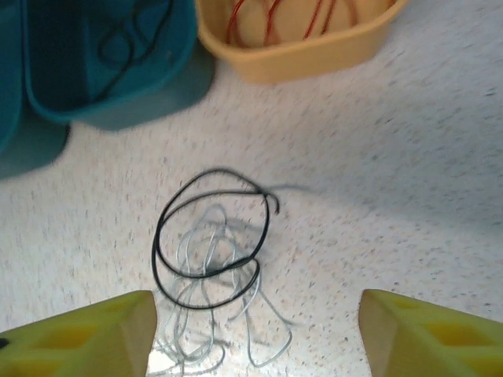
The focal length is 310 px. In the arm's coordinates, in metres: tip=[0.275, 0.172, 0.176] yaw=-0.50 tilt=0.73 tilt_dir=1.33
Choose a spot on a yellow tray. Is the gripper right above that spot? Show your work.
Yellow tray: at (344, 47)
Spot straight below the gripper: (300, 282)
Gap right in the image ≈ 0.043 m
Gap up in the image ≈ 0.168 m
Image right, in the arm's axes = (cos(yaw), sin(yaw)) = (cos(-0.50), sin(-0.50)) = (0.878, -0.479)
Image up, in the arm's axes = (-sin(yaw), cos(yaw)) = (0.479, 0.878)
Move = gap right * image right + gap up * image up = 0.043 * (0.878, -0.479) + 0.168 * (0.479, 0.878) = (0.118, 0.127) m
Goal = tip + move = (0.275, 0.172) + (0.118, 0.127) = (0.393, 0.299) m
Length of the move = sqrt(0.118^2 + 0.127^2) = 0.173 m
Lined up (within 0.02 m)? 0.173 >= 0.02, so no
